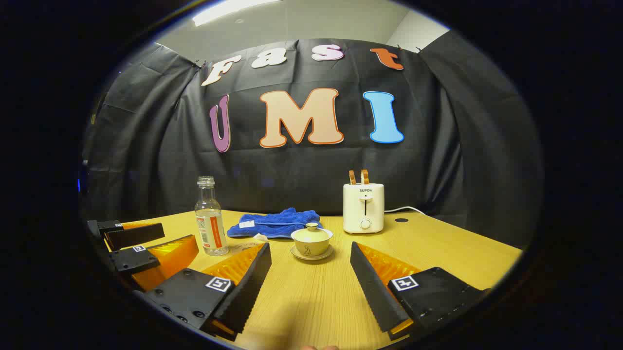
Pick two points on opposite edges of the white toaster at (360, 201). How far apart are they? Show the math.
True size ~ 12.6 cm
Endpoints: (342, 201), (384, 201)
Size in the image = 384 - 342 = 42 px
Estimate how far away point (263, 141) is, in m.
0.666
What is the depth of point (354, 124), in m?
0.631
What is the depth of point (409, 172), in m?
0.605
